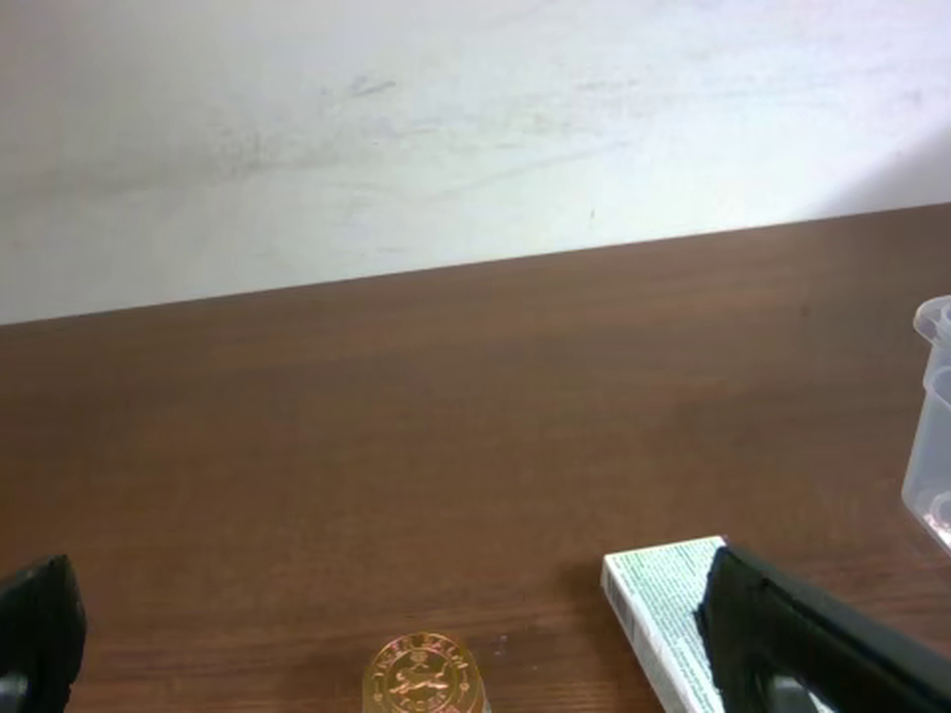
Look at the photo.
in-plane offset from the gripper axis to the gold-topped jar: right: 8 millimeters, down: 110 millimeters
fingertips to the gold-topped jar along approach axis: 70 millimeters
